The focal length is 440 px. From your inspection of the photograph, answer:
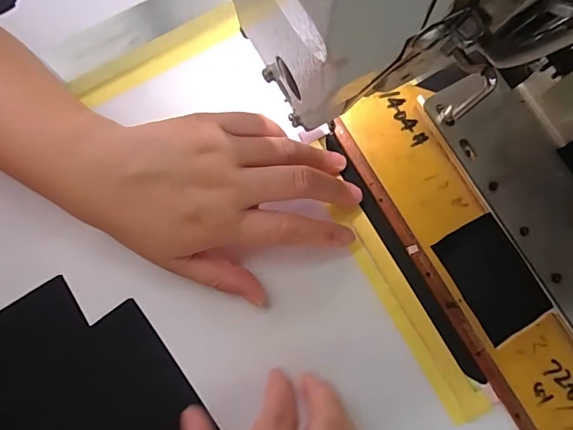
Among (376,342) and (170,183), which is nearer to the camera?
(170,183)

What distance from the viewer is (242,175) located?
0.23m

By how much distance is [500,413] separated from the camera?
24.3 cm

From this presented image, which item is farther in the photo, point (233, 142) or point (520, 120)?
point (520, 120)

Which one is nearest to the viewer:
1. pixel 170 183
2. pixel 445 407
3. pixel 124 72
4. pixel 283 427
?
pixel 283 427

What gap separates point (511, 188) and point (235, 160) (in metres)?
0.16

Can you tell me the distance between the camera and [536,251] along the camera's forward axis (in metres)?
0.24

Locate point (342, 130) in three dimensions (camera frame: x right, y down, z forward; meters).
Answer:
(0.035, -0.053, 0.274)

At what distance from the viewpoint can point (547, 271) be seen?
243mm

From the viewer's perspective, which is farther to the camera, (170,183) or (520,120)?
(520,120)

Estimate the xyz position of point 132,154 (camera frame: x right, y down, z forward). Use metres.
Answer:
(-0.080, -0.031, 0.228)

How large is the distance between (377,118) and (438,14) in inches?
6.80

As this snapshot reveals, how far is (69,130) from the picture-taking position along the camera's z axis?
0.23 metres

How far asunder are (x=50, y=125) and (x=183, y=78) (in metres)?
0.10

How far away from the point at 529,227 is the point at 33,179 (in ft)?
0.90

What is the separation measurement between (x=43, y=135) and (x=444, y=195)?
22.4 cm

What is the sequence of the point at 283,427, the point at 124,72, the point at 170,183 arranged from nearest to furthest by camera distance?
1. the point at 283,427
2. the point at 170,183
3. the point at 124,72

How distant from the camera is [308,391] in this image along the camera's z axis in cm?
22.8

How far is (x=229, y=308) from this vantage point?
0.858 ft

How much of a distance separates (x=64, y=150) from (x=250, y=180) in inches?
3.80

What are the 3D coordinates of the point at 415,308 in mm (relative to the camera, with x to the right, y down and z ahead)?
(75, 55, 256)

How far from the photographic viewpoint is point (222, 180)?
225 millimetres

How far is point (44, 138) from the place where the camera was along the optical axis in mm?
224
